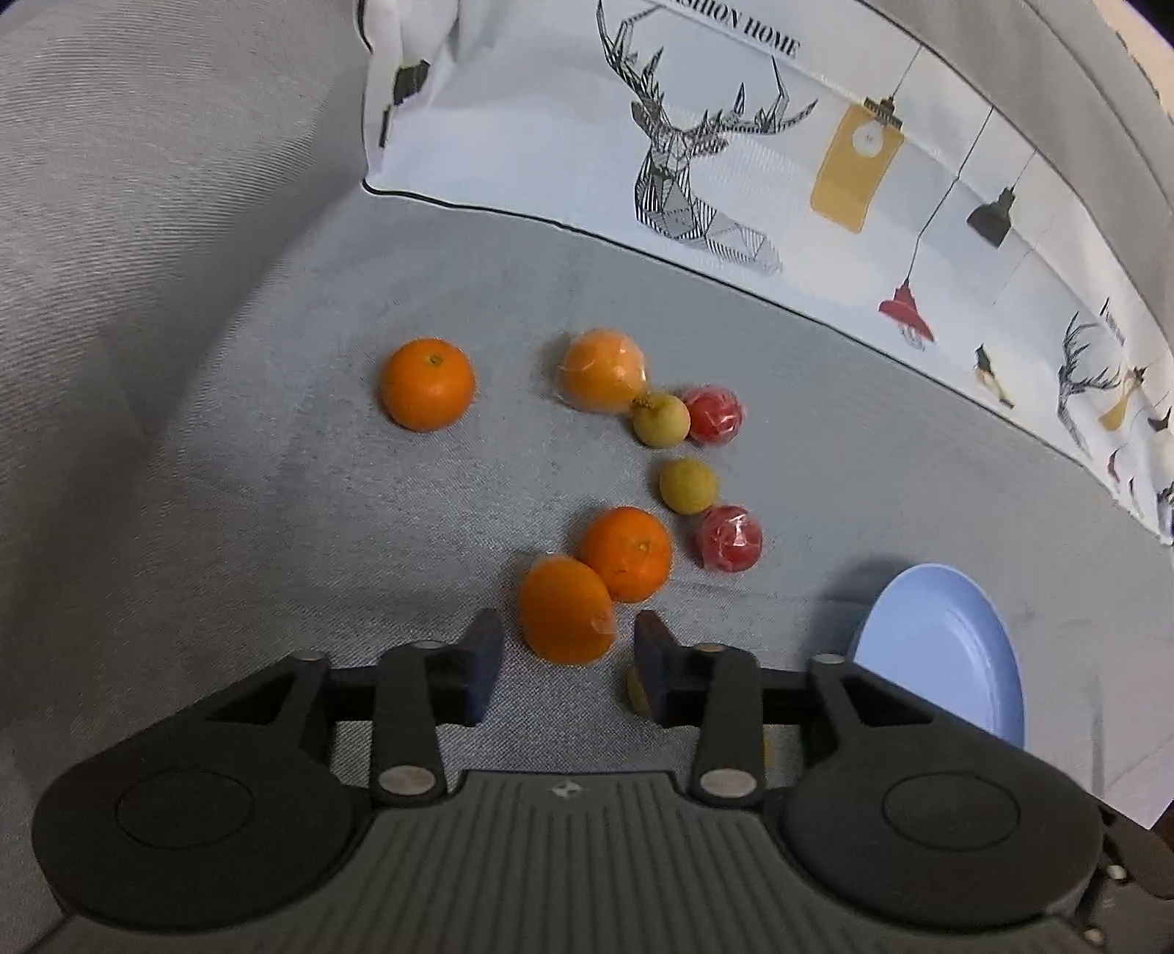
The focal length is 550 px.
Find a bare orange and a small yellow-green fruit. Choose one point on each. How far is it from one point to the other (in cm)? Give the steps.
Bare orange: at (626, 553), depth ≈ 20.8 cm
Small yellow-green fruit: at (660, 420), depth ≈ 25.0 cm
Difference across the image ≈ 6.0 cm
Depth difference = 25.0 − 20.8 = 4.2 cm
Distance = √(difference across the image² + depth difference²) = √(6.0² + 4.2²) = 7.3 cm
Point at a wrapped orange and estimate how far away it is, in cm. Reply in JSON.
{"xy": [602, 368], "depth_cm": 23.6}
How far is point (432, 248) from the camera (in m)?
0.271
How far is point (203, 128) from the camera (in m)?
0.109
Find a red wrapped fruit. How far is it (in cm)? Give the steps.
Position in the image: (714, 416)
Edges: (709, 385), (720, 445)
Size in pixels = √((720 − 709)² + (445 − 385)²) = 61 px
Physical size ≈ 3.0 cm
Depth = focal length × physical size / size in pixels = 550 × 3.0 / 61 = 27.0 cm
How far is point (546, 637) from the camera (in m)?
0.188
